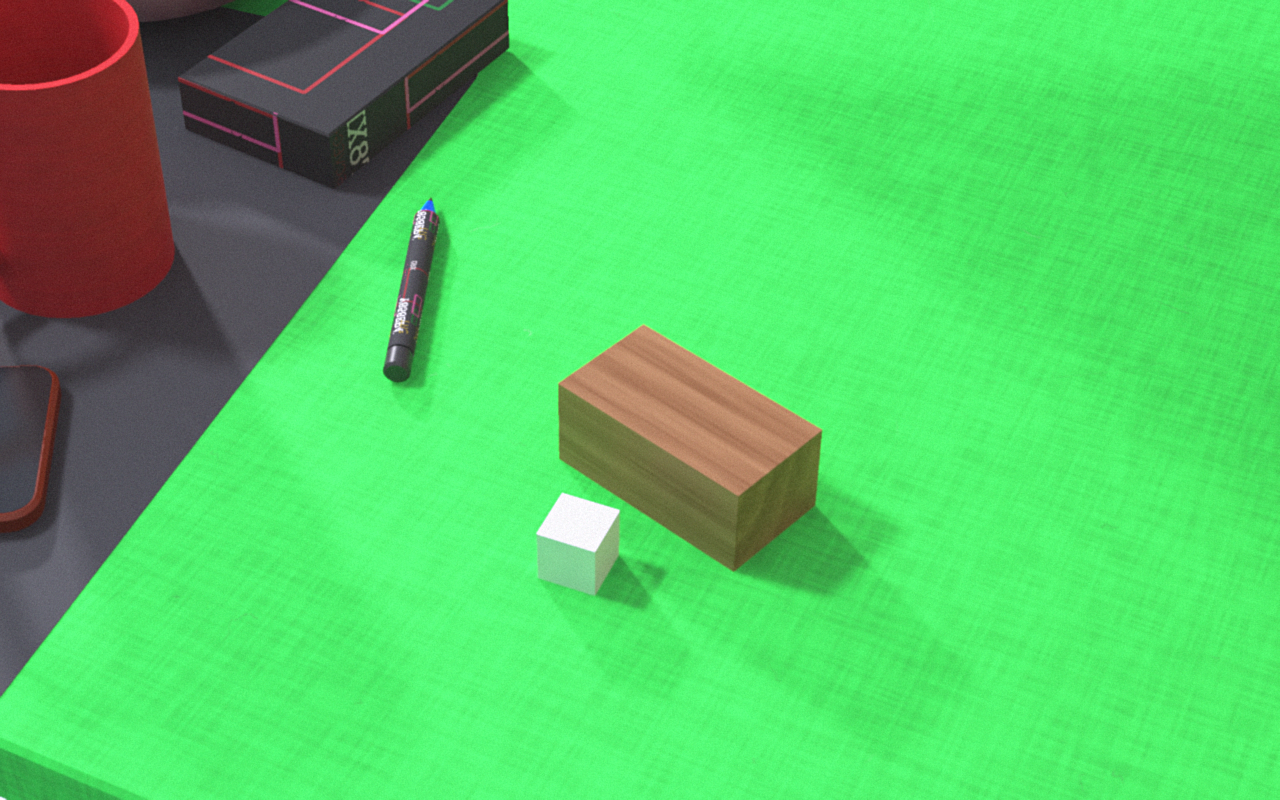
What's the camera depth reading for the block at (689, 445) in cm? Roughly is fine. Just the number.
67
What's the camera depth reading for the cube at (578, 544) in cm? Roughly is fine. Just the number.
65
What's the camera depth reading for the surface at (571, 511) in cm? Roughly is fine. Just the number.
66
